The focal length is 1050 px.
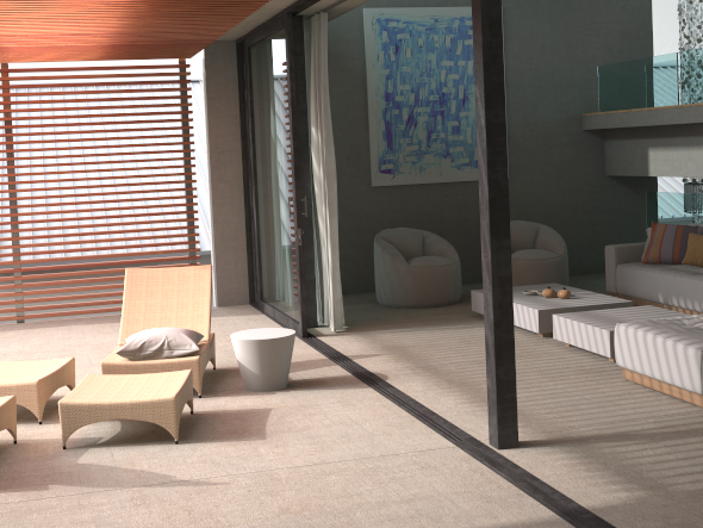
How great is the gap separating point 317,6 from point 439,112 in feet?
11.2

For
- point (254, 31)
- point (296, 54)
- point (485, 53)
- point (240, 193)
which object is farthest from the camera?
point (240, 193)

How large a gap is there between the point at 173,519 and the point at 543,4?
9.29 meters

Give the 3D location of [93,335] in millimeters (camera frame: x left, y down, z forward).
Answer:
(2522, 696, 10274)

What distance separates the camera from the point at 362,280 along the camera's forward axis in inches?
483

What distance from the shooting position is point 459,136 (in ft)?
40.7

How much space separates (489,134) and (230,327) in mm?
5303

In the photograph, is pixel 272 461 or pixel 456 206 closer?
pixel 272 461

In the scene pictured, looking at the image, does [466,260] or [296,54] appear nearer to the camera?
[296,54]

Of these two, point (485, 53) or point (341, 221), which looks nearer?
point (485, 53)

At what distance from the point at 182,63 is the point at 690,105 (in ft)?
17.8

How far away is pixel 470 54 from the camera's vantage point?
1236 cm

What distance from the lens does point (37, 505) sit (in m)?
5.27

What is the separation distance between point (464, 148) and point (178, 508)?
26.3 ft

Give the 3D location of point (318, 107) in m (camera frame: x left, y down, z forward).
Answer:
(0.30, -1.44, 9.64)

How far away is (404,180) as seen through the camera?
40.3ft

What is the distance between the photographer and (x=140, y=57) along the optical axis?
436 inches

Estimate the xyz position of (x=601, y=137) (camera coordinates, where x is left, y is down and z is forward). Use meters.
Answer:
(-3.06, -1.56, 12.97)

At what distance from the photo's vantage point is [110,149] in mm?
17194

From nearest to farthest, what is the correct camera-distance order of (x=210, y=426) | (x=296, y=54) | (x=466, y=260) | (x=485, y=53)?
1. (x=485, y=53)
2. (x=210, y=426)
3. (x=296, y=54)
4. (x=466, y=260)

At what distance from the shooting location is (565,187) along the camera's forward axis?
42.3 ft

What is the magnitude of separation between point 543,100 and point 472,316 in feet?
11.9

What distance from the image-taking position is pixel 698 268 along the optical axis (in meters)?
10.0
